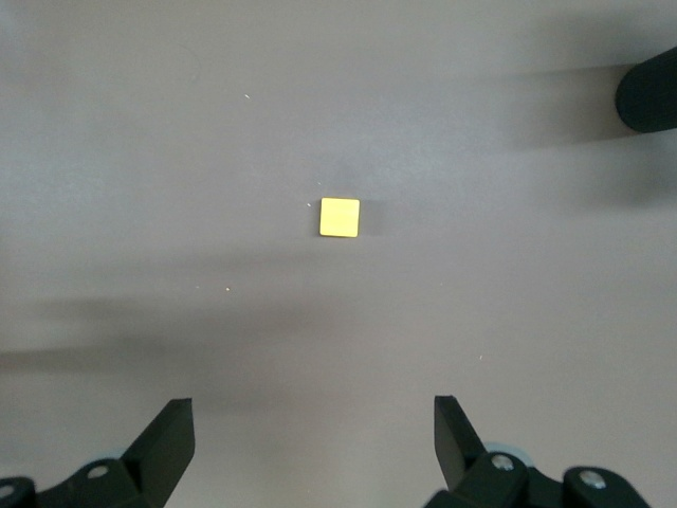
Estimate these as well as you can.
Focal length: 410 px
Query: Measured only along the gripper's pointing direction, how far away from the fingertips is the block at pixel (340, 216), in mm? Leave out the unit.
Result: 387
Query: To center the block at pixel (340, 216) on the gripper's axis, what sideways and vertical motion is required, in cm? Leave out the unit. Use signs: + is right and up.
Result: +1.3, +6.7
